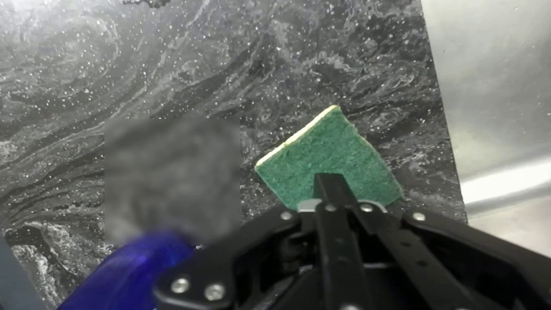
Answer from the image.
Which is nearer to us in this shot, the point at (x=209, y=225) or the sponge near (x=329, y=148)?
sponge near (x=329, y=148)

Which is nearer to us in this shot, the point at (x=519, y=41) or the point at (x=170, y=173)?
point at (x=170, y=173)

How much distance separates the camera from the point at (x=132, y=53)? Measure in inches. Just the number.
8.6

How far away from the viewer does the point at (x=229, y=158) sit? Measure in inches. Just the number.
9.2

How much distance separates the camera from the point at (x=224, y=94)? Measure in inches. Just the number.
8.7

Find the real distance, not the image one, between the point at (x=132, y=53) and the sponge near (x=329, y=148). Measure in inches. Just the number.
5.9

